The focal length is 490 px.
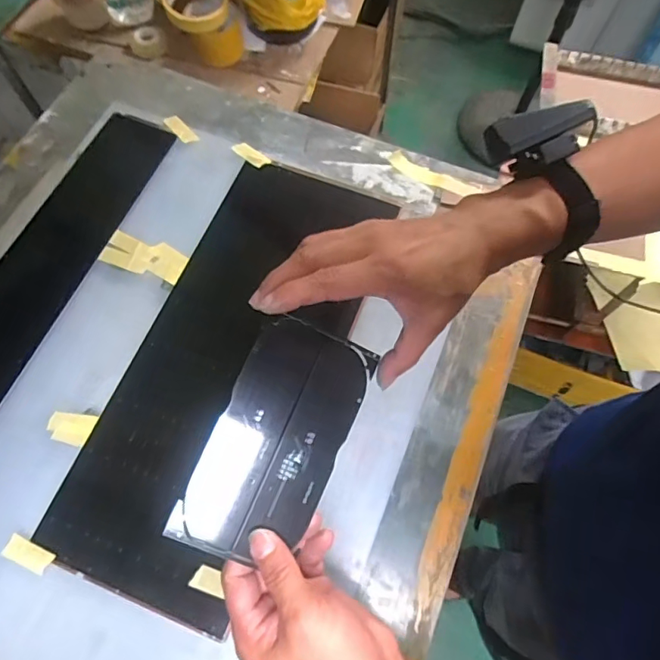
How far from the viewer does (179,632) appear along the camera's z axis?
44.1cm

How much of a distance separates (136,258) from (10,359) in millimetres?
237

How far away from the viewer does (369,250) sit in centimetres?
30.9

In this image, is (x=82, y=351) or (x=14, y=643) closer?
(x=14, y=643)

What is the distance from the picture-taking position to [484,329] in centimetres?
55.4

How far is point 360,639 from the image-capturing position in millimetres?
291

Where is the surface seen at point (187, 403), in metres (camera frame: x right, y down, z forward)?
(-0.153, 0.078, 0.521)

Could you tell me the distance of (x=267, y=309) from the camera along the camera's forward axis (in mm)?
307

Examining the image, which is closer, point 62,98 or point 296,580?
point 296,580

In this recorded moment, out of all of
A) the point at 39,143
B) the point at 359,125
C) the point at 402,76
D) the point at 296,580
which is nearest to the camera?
the point at 296,580

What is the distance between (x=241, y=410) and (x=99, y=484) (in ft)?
0.839

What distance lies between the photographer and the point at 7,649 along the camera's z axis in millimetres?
440

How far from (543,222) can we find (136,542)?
17.93 inches

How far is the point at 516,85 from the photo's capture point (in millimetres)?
2049

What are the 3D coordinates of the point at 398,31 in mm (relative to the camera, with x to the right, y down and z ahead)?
(294, -1283, 2085)

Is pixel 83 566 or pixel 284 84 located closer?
pixel 83 566

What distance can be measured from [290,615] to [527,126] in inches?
13.73

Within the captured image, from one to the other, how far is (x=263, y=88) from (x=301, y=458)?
0.604 metres

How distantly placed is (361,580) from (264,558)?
0.651 feet

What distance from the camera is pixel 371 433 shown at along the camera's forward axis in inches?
20.45

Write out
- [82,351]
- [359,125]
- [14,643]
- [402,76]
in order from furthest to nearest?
[402,76]
[359,125]
[82,351]
[14,643]

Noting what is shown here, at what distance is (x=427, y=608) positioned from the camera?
1.475ft

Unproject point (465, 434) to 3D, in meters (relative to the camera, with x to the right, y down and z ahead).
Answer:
(0.143, 0.110, 0.513)
